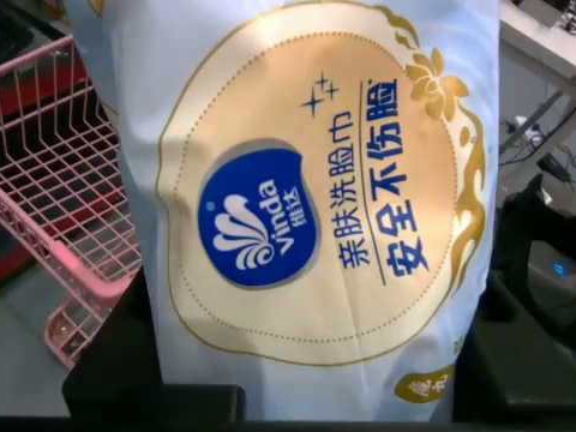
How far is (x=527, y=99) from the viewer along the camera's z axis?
245.0 centimetres

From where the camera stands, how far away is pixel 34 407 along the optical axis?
2.834ft

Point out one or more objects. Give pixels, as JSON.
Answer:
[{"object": "white soft pack", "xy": [311, 204]}]

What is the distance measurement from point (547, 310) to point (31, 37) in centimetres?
170.1

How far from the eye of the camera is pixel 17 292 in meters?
0.975

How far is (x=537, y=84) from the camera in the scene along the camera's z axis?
2544mm

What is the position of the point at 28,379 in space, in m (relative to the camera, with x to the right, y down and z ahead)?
(-0.611, 0.385, 0.888)

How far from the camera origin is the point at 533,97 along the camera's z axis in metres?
2.481

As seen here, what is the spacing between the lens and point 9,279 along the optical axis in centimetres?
96.0

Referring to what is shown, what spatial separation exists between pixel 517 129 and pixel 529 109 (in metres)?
0.292

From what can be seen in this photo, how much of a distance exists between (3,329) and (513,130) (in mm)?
2445

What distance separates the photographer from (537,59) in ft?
3.427

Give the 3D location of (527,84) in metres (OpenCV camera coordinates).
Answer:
(1.506, -0.830, 2.522)

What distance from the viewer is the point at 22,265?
0.960m
